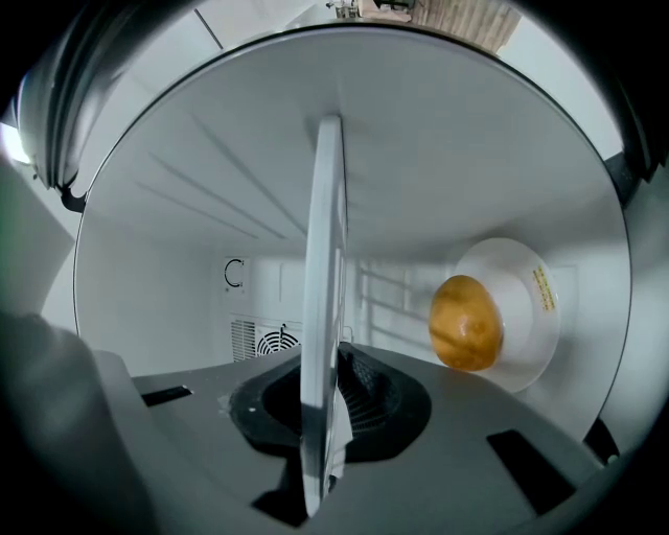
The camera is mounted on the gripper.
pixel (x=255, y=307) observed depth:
8.8 inches.
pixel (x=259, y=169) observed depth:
3.4 inches.
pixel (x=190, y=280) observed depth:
7.4 inches.
